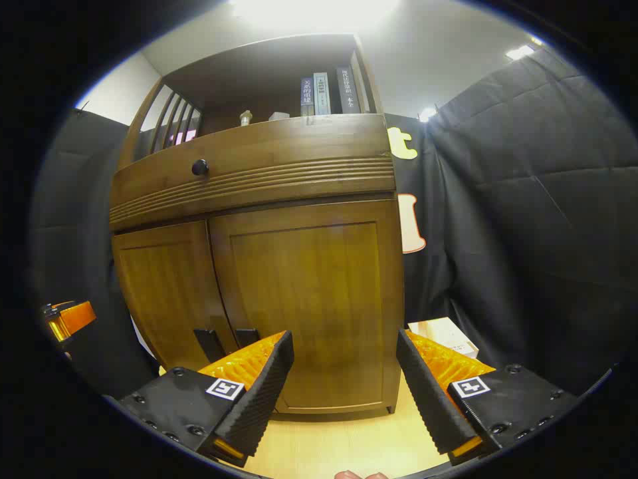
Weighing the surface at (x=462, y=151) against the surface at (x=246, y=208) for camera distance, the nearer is the surface at (x=246, y=208).
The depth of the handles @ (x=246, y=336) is 30.5 centimetres.
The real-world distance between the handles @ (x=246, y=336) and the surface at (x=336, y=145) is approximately 36.7 centimetres.
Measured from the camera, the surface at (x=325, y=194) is 28.8 centimetres away.
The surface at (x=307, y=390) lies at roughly 32.8 centimetres from the camera.
